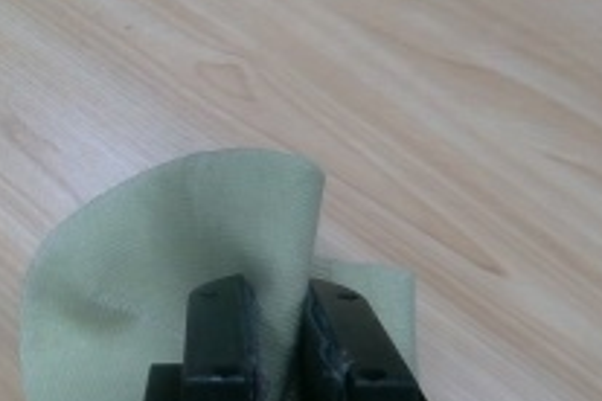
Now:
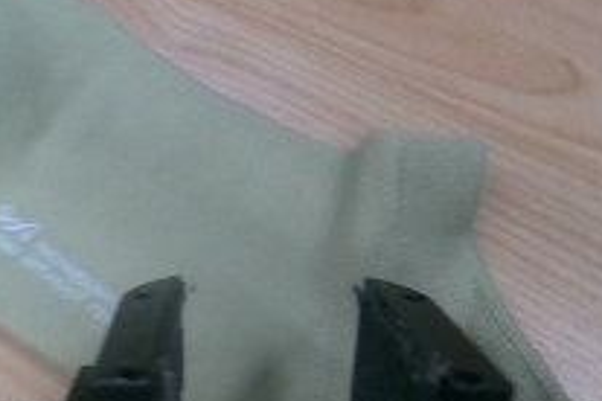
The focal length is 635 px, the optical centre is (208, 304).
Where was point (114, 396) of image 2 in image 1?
on the gripper
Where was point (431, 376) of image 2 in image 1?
on the gripper
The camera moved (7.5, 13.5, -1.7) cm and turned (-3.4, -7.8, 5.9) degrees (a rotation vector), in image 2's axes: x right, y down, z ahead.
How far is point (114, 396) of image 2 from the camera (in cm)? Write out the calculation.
Same point in image 1: it moves with the camera, so can't triangulate
Depth ≈ 7.0 cm
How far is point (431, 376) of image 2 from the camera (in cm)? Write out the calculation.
Same point in image 1: it moves with the camera, so can't triangulate
Depth ≈ 7.3 cm
